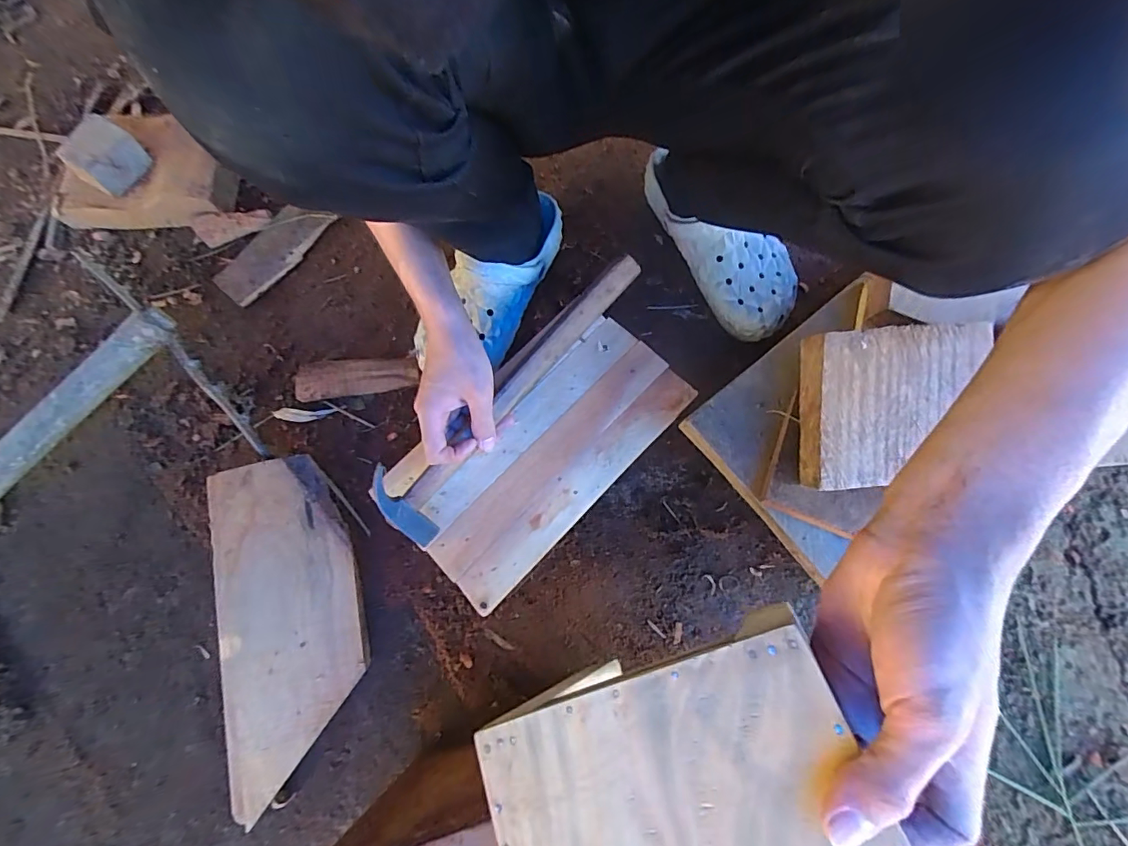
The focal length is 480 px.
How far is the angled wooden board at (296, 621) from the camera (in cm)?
50.3
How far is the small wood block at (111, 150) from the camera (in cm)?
63.5
